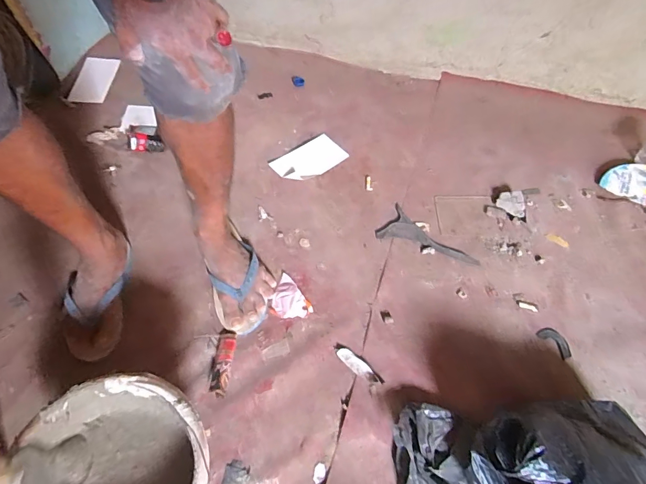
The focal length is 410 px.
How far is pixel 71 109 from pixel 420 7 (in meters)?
0.92

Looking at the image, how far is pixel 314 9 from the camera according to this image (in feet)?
3.53

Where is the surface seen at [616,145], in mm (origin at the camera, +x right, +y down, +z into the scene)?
(698, -230, 975)

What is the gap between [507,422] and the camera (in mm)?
551

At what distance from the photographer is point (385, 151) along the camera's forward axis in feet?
3.32

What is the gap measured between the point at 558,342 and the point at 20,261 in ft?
3.52

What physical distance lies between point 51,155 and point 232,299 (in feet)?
1.22

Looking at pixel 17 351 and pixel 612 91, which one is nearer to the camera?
pixel 17 351

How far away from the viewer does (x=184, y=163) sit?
0.65 meters

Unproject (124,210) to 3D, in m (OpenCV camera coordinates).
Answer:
(-0.449, -0.072, 0.925)

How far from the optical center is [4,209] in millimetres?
926

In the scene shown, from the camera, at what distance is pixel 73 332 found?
2.463 ft

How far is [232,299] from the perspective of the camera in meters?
0.77

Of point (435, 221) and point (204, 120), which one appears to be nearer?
point (204, 120)

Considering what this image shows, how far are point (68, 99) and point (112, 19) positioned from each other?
77.9cm

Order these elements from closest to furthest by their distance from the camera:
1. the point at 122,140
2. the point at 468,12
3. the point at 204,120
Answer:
1. the point at 204,120
2. the point at 468,12
3. the point at 122,140

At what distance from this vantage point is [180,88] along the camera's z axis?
54.0 centimetres

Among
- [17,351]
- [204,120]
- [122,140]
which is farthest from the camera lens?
[122,140]

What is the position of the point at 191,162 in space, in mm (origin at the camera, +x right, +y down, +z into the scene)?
(-208, -126, 650)

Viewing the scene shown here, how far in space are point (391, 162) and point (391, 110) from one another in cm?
17.9

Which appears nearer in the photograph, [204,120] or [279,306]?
[204,120]

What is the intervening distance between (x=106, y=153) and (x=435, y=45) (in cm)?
86.5

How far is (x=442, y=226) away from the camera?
891 millimetres
